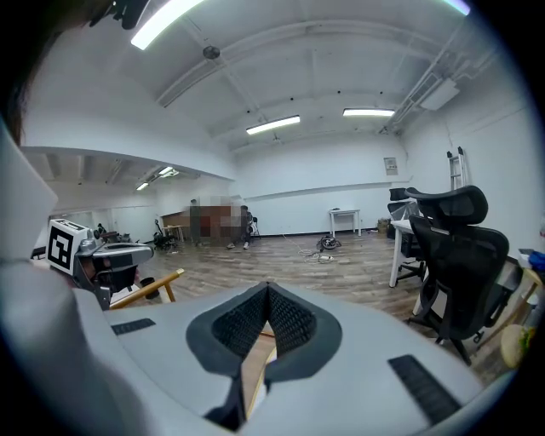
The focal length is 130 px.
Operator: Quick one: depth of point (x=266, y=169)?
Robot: 13 ft
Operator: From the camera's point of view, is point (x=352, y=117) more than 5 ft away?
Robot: yes
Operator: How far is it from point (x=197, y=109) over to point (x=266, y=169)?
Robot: 8 ft
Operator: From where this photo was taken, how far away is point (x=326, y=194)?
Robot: 12 ft
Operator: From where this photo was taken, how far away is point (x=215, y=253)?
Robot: 11 ft
